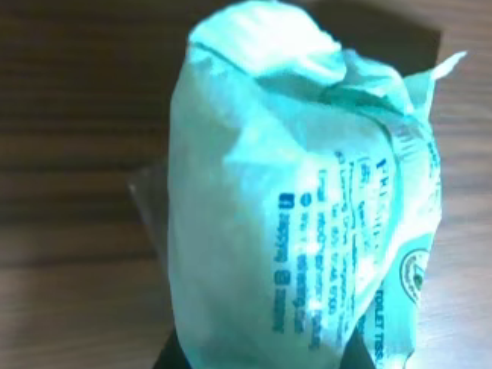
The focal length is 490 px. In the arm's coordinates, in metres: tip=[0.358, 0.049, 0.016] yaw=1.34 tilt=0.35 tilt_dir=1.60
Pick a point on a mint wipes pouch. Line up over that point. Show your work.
Mint wipes pouch: pixel (304, 160)
Spot straight below the gripper: (219, 271)
Gap right in the picture: about 0.000 m
Gap up in the picture: about 0.042 m
Picture right, in the arm's axes = (cos(yaw), sin(yaw)) = (cos(1.34), sin(1.34)) = (0.229, 0.973)
Picture up, in the arm's axes = (-sin(yaw), cos(yaw)) = (-0.973, 0.229)
Move = gap right * picture right + gap up * picture up = 0.000 * (0.229, 0.973) + 0.042 * (-0.973, 0.229) = (-0.041, 0.010) m
New position = tip + move = (0.358, 0.049) + (-0.041, 0.010) = (0.317, 0.059) m
Distance to move = sqrt((-0.041)^2 + 0.010^2) = 0.042 m
Lined up before moving (within 0.02 m)? 0.042 >= 0.02, so no
